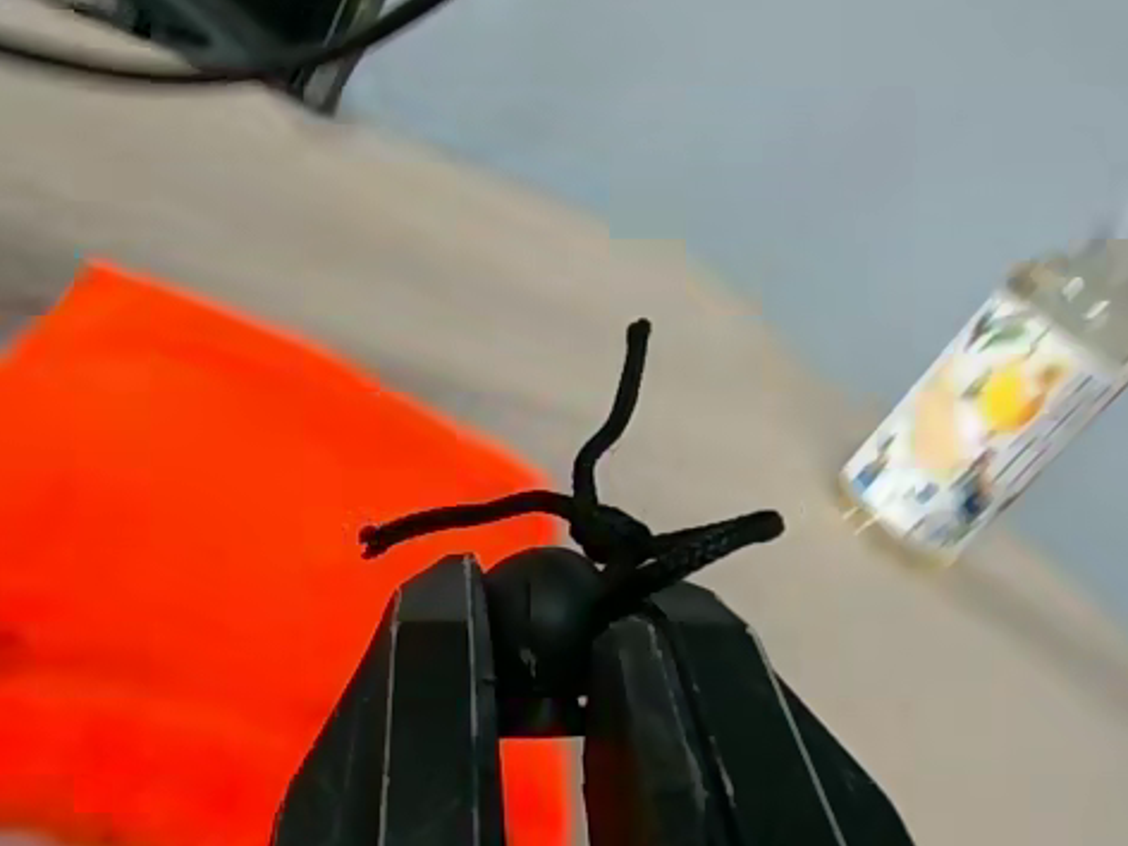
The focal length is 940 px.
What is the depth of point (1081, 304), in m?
0.379
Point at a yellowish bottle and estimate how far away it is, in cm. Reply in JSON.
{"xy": [1059, 340], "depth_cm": 37.9}
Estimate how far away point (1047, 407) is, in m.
0.382
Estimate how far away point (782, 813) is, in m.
0.063
